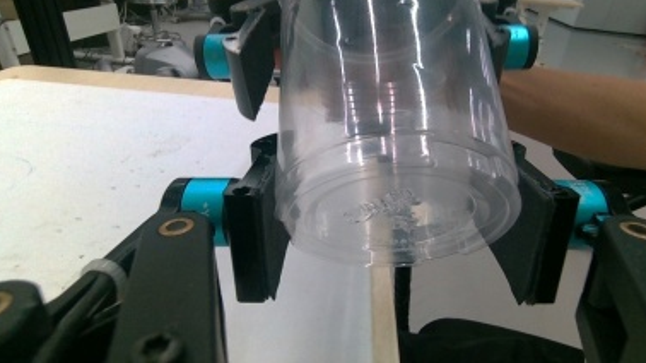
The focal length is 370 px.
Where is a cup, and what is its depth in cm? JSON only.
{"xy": [390, 124], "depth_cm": 7.4}
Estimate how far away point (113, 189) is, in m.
0.320
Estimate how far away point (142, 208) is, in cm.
30.6
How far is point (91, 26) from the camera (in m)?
2.007
